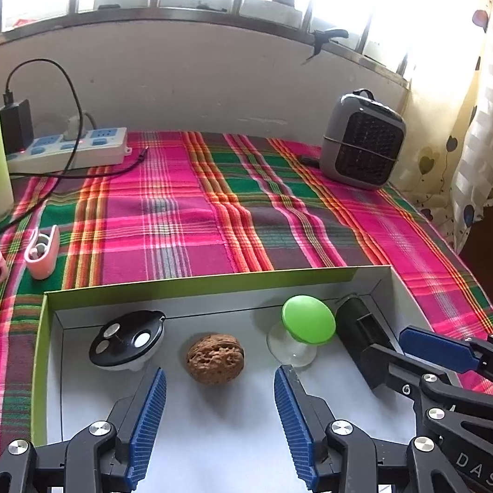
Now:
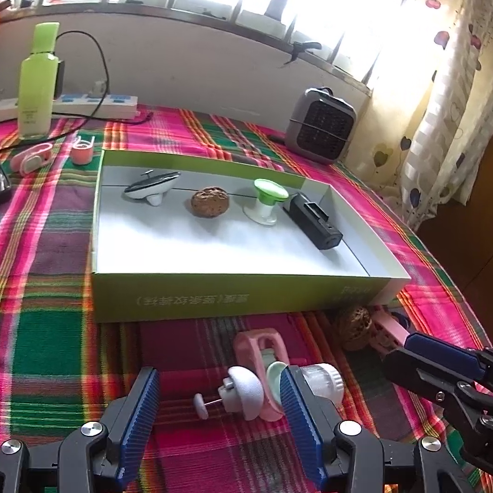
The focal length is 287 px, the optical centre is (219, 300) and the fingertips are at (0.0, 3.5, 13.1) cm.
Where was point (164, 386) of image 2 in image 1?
out of view
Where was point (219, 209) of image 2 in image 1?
[228, 378]
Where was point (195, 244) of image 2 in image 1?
[195, 446]
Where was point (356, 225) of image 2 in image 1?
[418, 319]
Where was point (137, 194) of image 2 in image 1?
[107, 365]
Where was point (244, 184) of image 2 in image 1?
[268, 295]
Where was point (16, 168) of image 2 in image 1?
out of view
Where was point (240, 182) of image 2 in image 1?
[261, 294]
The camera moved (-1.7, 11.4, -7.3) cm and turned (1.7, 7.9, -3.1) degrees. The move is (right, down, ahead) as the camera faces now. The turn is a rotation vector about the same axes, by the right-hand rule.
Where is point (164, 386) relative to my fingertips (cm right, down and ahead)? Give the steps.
Same point in image 1: out of view, so can't triangulate
Estimated depth ~ 13.0 cm
Right of the camera ~ -2.6 cm
Down from the camera ~ 4.1 cm
Offset = (right, down, depth) - fingertips = (-2.6, 4.1, 13.0) - (0.0, 3.5, 13.1) = (-2.6, 0.6, -0.1) cm
Between the fingers? maybe
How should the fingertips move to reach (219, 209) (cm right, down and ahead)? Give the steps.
Same point in image 1: (228, 378)
Lens distortion: small
With the camera's turn undone = (228, 378) rotated by (-1.7, -7.9, 3.1) degrees = (184, 387)
Parallax in y = 387 - 209 = 178 px
Pixels from centre = 387 - 300 = 87 px
Depth = (focal length * move down - pixels from centre * move ahead) / parallax = (287 * 11.4 - 87 * (-7.3)) / 178 = (3271.8 - (-635.1)) / 178 = 3906.9 / 178 = 21.9 cm
Right of the camera ~ 0.0 cm
Down from the camera ~ -7.1 cm
Offset = (right, down, depth) - fingertips = (0.0, -7.1, 21.9) - (0.0, 3.5, 13.1) = (0.0, -10.6, 8.8) cm
Between the fingers? no
